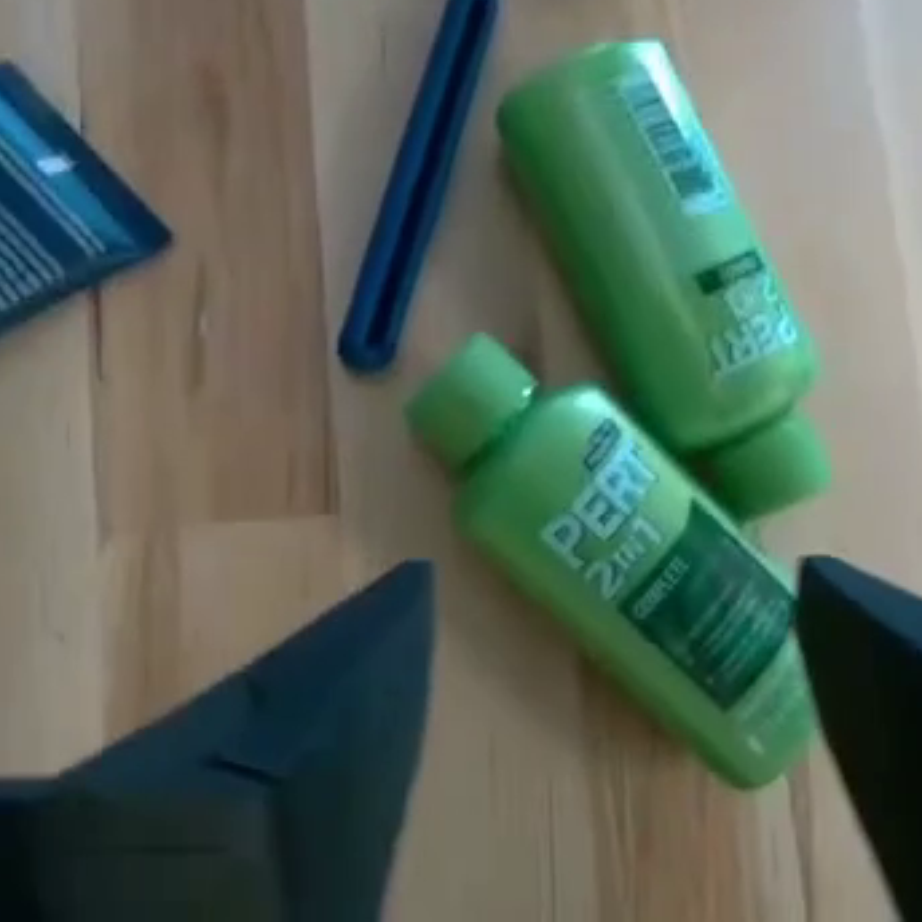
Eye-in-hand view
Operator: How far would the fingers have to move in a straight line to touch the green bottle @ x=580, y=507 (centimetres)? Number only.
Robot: 4.2
